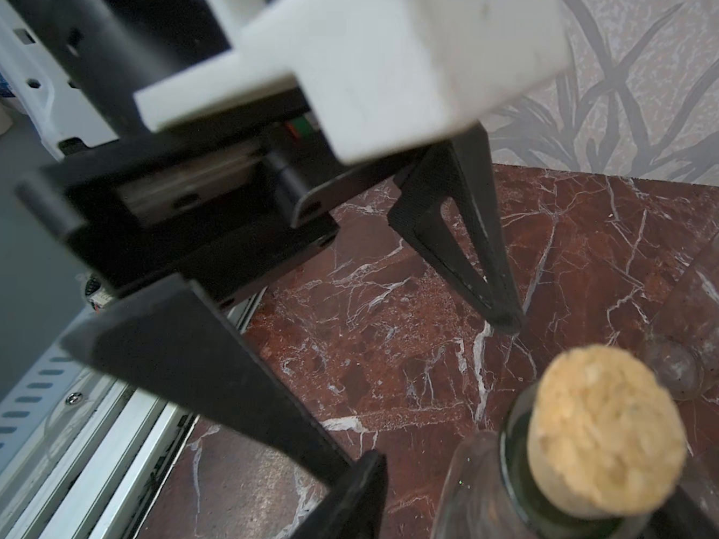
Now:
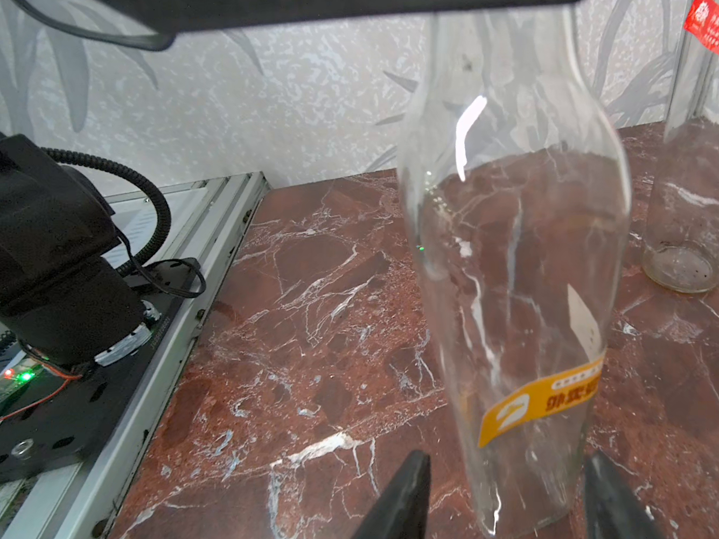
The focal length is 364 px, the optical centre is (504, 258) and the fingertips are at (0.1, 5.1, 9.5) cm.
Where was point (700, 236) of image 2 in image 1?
[702, 343]
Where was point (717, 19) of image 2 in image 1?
out of view
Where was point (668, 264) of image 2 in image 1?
[659, 359]
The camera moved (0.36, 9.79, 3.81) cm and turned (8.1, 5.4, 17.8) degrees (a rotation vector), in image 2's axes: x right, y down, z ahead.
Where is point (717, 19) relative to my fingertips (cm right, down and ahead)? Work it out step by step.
Match in image 1: out of view, so can't triangulate
Estimated depth ≈ 22.1 cm
Right of the camera ≈ 13.0 cm
Down from the camera ≈ -13.6 cm
From the fingertips = (right, down, depth) - fingertips = (13.0, -13.6, 22.1) - (0.1, 5.1, 9.5) = (12.9, -18.7, 12.6) cm
Is that point where the fingertips would close? no
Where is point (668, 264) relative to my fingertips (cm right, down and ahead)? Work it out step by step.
Match in image 1: (659, 359)
Lens distortion: small
With the camera's turn undone = (659, 359) rotated by (-8.1, -5.4, -17.8) degrees = (657, 363)
Shift in y = 363 - 264 = 99 px
Pixels from centre = 363 - 258 = 105 px
Depth = (focal length · move down - pixels from centre · move ahead) / shift = (364 · 9.79 - 105 · 3.81) / 99 = (3563.56 - 400.05) / 99 = 3163.51 / 99 = 32.0 cm
Right of the camera = (x - centre x) · depth / focal length = (668 - 504) · 32.0 / 364 = 14.4 cm
Down from the camera = (y - centre y) · depth / focal length = (264 - 258) · 32.0 / 364 = 0.5 cm
From the fingertips = (right, down, depth) - fingertips = (14.4, 0.5, 32.0) - (0.1, 5.1, 9.5) = (14.3, -4.6, 22.5) cm
Is that point where the fingertips would close? no
